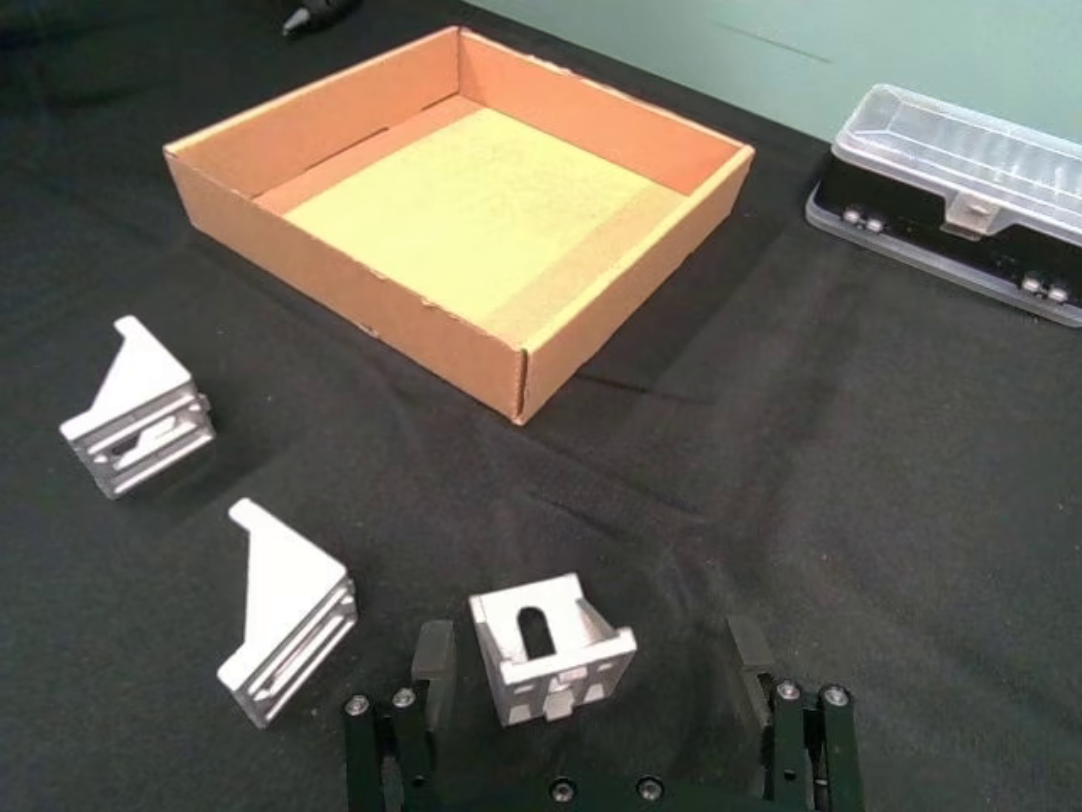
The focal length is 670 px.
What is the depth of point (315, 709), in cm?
18.9
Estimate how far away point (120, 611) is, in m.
0.201
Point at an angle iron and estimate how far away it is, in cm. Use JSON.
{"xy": [545, 662], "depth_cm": 16.4}
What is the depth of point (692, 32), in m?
0.714
